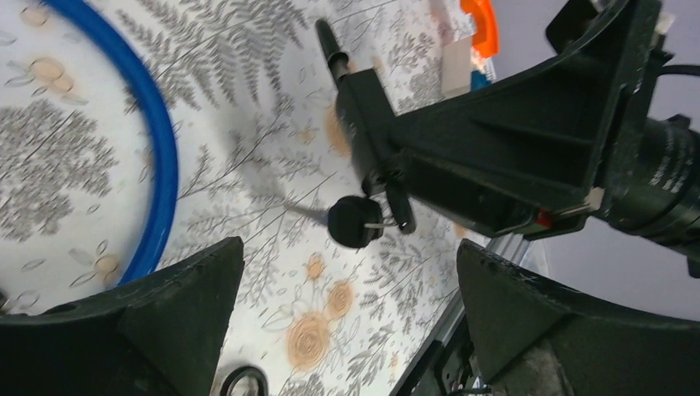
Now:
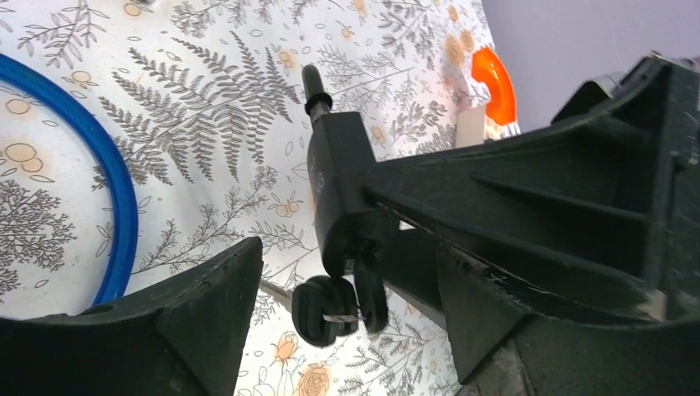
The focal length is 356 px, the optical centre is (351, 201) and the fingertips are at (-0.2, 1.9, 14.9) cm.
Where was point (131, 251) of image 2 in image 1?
[174, 177]
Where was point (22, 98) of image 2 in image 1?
[36, 8]
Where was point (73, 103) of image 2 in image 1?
[94, 16]
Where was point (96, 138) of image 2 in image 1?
[123, 56]
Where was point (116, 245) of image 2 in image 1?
[160, 171]
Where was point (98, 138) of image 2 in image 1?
[125, 56]
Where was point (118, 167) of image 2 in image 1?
[149, 89]
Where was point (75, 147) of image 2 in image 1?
[102, 65]
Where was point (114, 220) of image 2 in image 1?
[153, 145]
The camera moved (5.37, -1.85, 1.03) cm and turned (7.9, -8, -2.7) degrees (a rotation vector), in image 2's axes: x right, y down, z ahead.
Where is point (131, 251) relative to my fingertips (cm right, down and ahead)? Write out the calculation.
Same point in image 1: (174, 177)
Lens distortion: small
Without the rotation = (174, 177) rotated by (-7.9, 8, 2.7) degrees = (233, 219)
Parallax in x = 233 - 131 = 102 px
Pixels from centre = 233 - 351 = -118 px
Depth = (focal length * move right - pixels from centre * move ahead) / parallax = (356 * 5.37 - (-118) * 1.03) / 102 = (1911.72 - (-121.54)) / 102 = 2033.26 / 102 = 19.9 cm
Right of the camera = (x - centre x) * depth / focal length = (131 - 351) * 19.9 / 356 = -12.3 cm
Down from the camera = (y - centre y) * depth / focal length = (251 - 201) * 19.9 / 356 = 2.8 cm
Offset = (right, down, depth) - fingertips = (-12.3, 2.8, 19.9) - (-0.2, 1.9, 14.9) = (-12.1, 0.9, 5.0) cm
Would the fingertips close on that exact spot? no
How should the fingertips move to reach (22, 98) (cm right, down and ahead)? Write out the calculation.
Same point in image 1: (36, 8)
Lens distortion: small
Without the rotation = (36, 8) rotated by (-7.9, 8, 2.7) degrees = (137, 71)
Parallax in x = 137 - 22 = 115 px
Pixels from centre = 137 - 351 = -214 px
Depth = (focal length * move right - pixels from centre * move ahead) / parallax = (356 * 5.37 - (-214) * 1.03) / 115 = (1911.72 - (-220.42)) / 115 = 2132.14 / 115 = 18.5 cm
Right of the camera ≈ -17.3 cm
Down from the camera ≈ -5.4 cm
Offset = (right, down, depth) - fingertips = (-17.3, -5.4, 18.5) - (-0.2, 1.9, 14.9) = (-17.1, -7.3, 3.6) cm
Would the fingertips close on that exact spot? no
